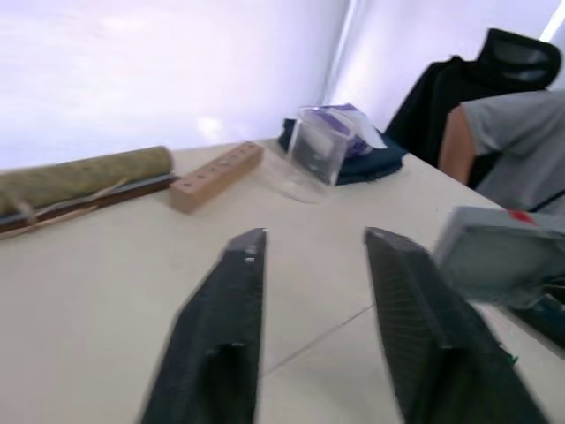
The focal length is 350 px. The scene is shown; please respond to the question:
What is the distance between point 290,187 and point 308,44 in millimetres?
556

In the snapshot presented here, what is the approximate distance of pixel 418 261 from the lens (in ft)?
0.24

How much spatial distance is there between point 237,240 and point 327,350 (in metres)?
0.28

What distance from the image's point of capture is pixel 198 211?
459 millimetres

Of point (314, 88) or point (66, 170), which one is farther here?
point (314, 88)

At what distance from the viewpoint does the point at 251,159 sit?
0.57m

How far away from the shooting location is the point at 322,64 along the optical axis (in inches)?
39.46

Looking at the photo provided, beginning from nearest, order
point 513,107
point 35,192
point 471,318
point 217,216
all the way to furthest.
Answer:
point 471,318, point 35,192, point 217,216, point 513,107

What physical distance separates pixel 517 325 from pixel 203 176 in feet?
1.45

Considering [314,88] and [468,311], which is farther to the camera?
[314,88]

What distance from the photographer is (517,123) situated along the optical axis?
905 millimetres

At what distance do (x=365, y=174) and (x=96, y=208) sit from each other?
441mm

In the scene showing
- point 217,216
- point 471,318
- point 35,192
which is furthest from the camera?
point 217,216

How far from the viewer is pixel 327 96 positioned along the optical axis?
107.5 cm

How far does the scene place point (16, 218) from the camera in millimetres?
350

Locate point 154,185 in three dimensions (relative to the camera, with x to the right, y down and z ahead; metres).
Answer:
(-0.173, -0.034, 0.463)

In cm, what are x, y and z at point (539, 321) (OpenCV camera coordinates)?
(30.8, 13.3, 41.6)

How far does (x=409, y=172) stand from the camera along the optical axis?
743mm

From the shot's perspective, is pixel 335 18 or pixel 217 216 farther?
pixel 335 18

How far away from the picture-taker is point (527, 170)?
0.92 metres

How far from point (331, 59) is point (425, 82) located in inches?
13.00

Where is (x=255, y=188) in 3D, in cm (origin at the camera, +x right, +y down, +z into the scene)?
(-4.4, -3.5, 54.5)
